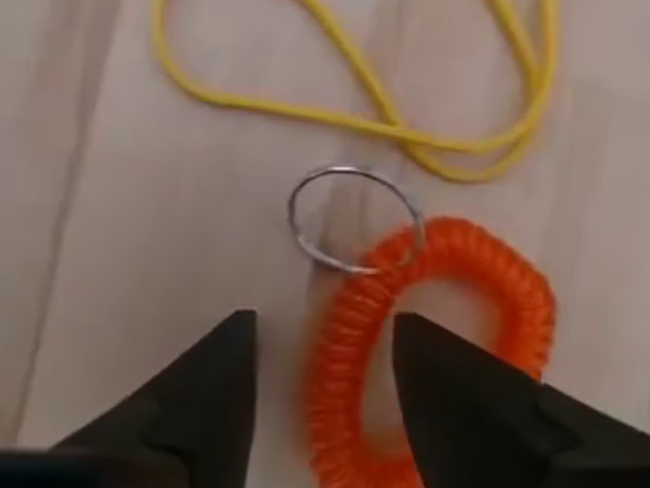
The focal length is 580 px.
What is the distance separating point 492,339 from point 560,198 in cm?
3.2

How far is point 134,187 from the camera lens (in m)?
0.10

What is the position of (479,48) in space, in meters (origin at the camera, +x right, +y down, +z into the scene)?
(0.030, -0.038, 0.115)

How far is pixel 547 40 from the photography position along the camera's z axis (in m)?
0.12

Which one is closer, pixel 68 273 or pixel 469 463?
pixel 469 463

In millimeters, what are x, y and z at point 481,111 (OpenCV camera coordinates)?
(30, -26, 115)

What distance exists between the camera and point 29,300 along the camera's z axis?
0.10 metres

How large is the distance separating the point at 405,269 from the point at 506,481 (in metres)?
0.05

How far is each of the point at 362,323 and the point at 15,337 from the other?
6.2cm

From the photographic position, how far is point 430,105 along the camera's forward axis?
4.43 inches

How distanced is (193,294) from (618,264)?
0.09m

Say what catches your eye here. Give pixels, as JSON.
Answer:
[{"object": "yellow rubber band", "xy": [371, 81]}, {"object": "orange coil band", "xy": [524, 312]}, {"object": "small metal ring", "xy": [351, 221]}]

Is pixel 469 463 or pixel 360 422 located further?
pixel 360 422

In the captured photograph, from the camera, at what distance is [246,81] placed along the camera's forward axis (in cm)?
10.4

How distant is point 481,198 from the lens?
11.6 cm

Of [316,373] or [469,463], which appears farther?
[316,373]

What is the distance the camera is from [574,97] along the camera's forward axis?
120 millimetres

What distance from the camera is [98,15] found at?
96 millimetres
